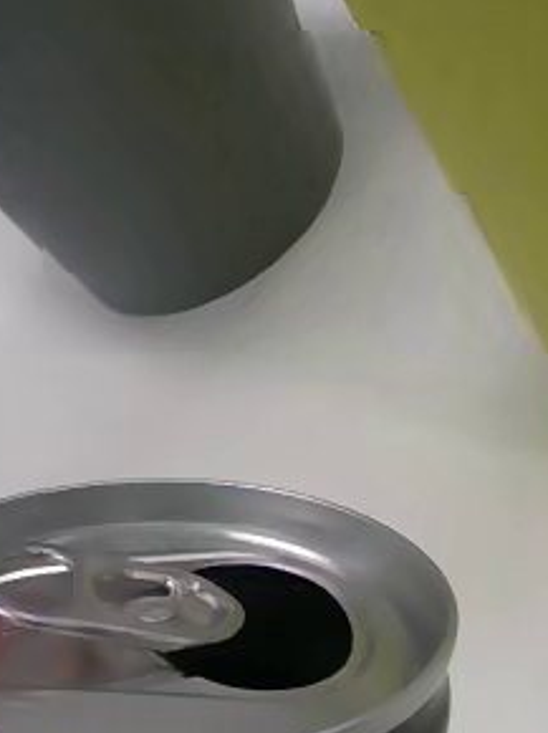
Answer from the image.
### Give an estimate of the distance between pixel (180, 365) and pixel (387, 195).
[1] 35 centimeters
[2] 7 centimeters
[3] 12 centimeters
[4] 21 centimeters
3

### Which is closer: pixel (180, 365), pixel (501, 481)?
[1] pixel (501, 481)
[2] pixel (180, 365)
1

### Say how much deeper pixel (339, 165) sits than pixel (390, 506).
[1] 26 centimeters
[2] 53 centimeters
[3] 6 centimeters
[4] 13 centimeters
4

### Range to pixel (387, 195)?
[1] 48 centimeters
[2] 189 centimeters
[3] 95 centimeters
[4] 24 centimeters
1

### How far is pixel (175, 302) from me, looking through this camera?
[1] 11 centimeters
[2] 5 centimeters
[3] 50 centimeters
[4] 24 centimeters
3

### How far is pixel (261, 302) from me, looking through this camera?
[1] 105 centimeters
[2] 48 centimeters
2

